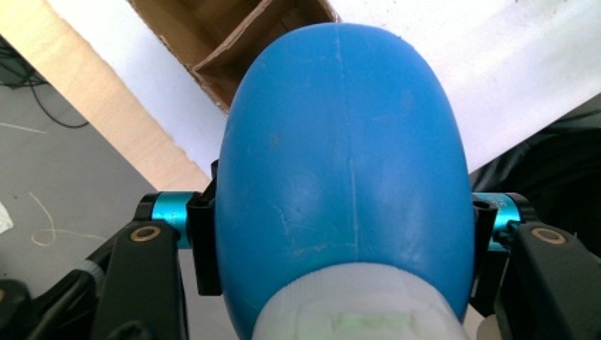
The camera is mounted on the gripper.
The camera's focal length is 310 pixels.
**Can you tell how far the spot at pixel (x=33, y=218) is from the camera?**
The depth is 116.6 cm.

**How far is the spot at pixel (x=505, y=206) from where the picture was taken?**
8.8 cm from the camera.

**Need depth of the spot at pixel (x=537, y=33) from the camera.**
It's roughly 34.5 cm from the lens.

**the depth at the spot at pixel (x=241, y=29)?**
Somewhere near 19.9 cm.

**What distance separates the spot at pixel (x=424, y=46) from the camera?**
I'd say 35.2 cm.

**In this picture, how far from the camera is the spot at pixel (x=131, y=128)?**
Roughly 39.8 cm.

**Please report the distance between the lens and the spot at pixel (x=267, y=165).**
Estimated at 6.8 cm.

